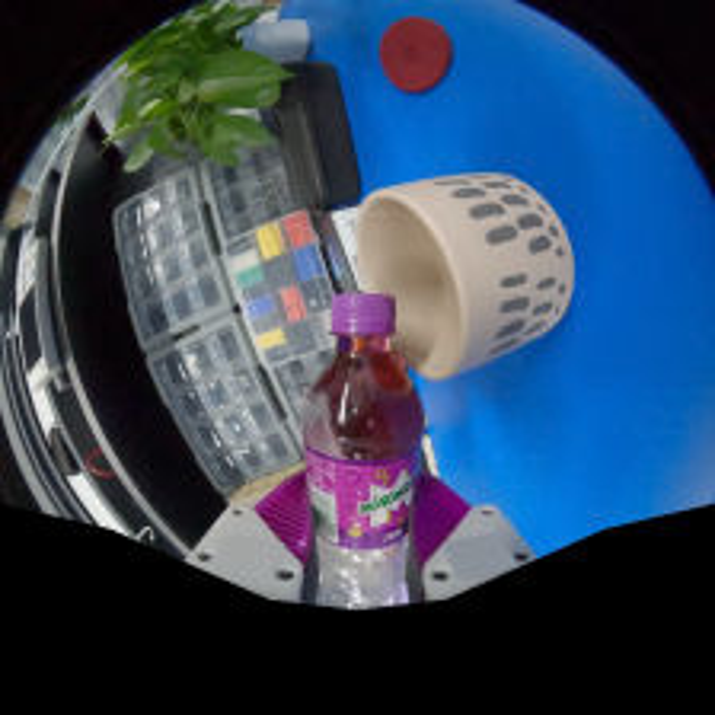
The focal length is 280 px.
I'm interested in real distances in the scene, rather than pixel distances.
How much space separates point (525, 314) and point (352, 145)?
0.287 meters

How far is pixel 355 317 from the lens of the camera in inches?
4.08

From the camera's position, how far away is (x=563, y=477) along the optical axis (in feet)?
0.542

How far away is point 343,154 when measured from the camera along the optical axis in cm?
25.7

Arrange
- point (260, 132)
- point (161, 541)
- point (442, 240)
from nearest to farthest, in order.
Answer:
point (442, 240), point (260, 132), point (161, 541)

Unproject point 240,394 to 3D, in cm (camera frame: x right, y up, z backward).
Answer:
(-18.7, -6.0, -41.7)

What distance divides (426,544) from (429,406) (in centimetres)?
32.0

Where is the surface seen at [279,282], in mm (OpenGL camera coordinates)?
(-106, 100, -358)

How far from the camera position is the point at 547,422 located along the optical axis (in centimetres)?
17.4

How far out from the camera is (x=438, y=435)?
0.393 meters

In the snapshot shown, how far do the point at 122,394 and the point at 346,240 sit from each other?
41.4cm

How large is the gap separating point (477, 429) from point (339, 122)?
15.04 inches

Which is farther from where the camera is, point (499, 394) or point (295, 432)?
point (295, 432)

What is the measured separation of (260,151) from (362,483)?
0.506 m

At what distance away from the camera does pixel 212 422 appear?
1.334ft

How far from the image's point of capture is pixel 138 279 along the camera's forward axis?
33.0 centimetres

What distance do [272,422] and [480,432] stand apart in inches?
12.68

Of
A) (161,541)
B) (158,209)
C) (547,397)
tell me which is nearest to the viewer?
(547,397)

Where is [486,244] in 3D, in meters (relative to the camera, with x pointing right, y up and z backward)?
(0.047, 0.041, -0.089)

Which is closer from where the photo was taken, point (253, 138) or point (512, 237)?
point (512, 237)

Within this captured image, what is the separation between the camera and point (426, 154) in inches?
6.87

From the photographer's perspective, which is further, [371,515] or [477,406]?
[477,406]

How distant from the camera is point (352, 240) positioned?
0.303m
